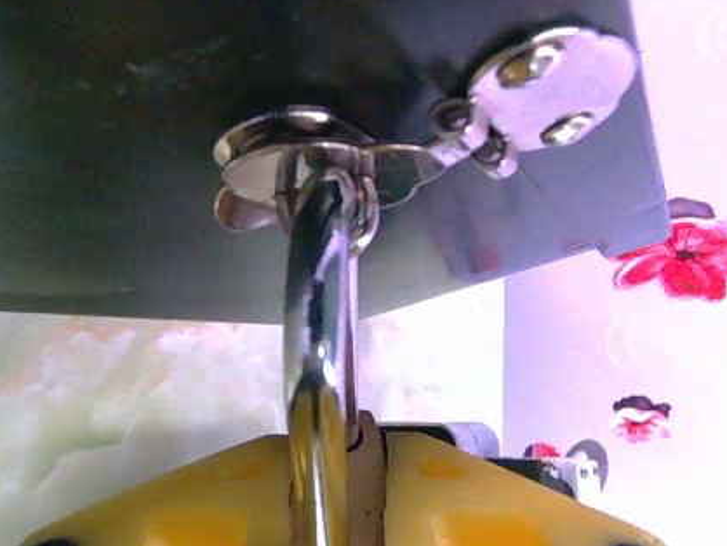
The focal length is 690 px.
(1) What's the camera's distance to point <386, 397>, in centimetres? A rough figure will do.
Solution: In camera coordinates, point <386, 397> has a depth of 34 centimetres.
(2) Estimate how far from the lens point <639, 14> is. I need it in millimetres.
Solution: The distance from the camera to point <639, 14> is 615 millimetres.
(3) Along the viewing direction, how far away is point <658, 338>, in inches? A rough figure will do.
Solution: Looking through the camera, point <658, 338> is about 23 inches away.
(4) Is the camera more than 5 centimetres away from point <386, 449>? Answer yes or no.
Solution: Yes.
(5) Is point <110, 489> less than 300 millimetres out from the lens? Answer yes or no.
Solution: Yes.
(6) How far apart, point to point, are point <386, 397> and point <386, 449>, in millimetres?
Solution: Straight-line distance, point <386, 397> to point <386, 449>: 255 millimetres.
